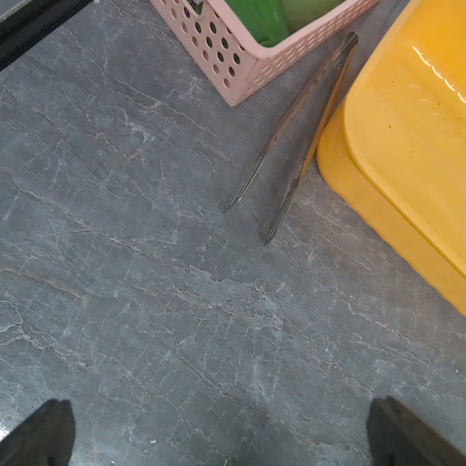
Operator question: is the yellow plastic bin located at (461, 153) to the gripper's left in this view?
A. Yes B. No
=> B
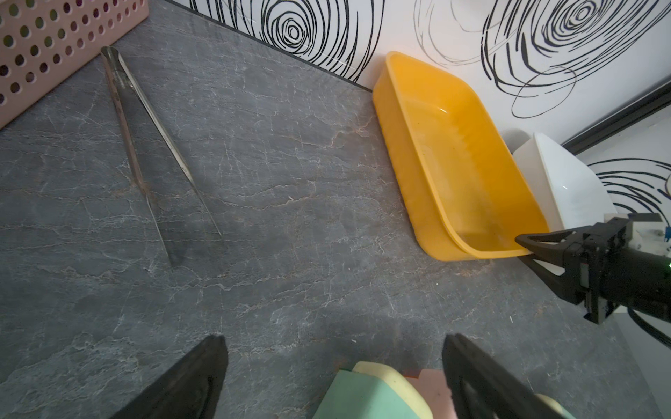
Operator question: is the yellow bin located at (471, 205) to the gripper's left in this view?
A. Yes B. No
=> B
